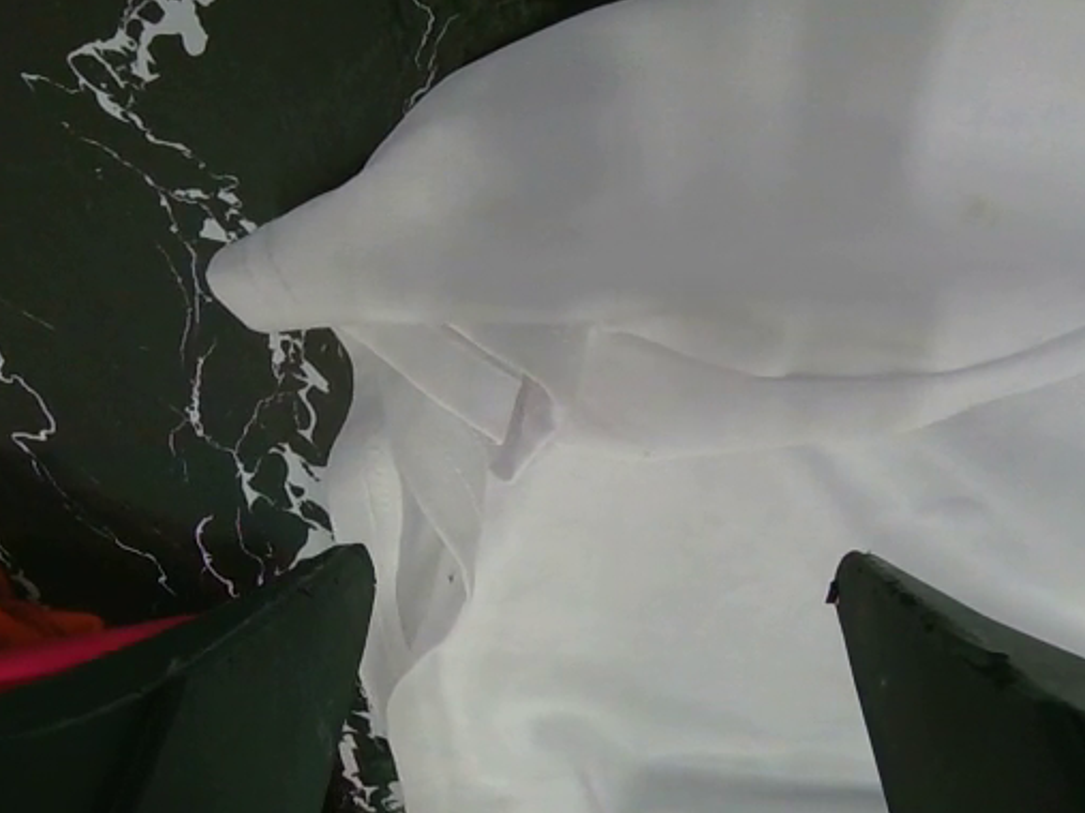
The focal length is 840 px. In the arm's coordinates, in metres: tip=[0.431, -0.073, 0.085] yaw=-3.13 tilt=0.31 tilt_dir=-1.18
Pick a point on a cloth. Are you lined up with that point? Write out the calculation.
Cloth: at (882, 242)
Where the gripper would land: (638, 401)
Gap right in the image ~ 0.050 m
Gap up in the image ~ 0.038 m
Image right, in the arm's axes = (cos(yaw), sin(yaw)) = (cos(-3.13), sin(-3.13)) = (-1.000, -0.012)
Image up, in the arm's axes = (-sin(yaw), cos(yaw)) = (0.012, -1.000)
Move = gap right * image right + gap up * image up = 0.050 * (-1.000, -0.012) + 0.038 * (0.012, -1.000) = (-0.050, -0.039) m
Target = tip + move = (0.431, -0.073) + (-0.050, -0.039) = (0.381, -0.112) m
Distance to move = sqrt((-0.050)**2 + (-0.039)**2) = 0.063 m
Lined up (within 0.02 m)? 0.063 >= 0.02, so no
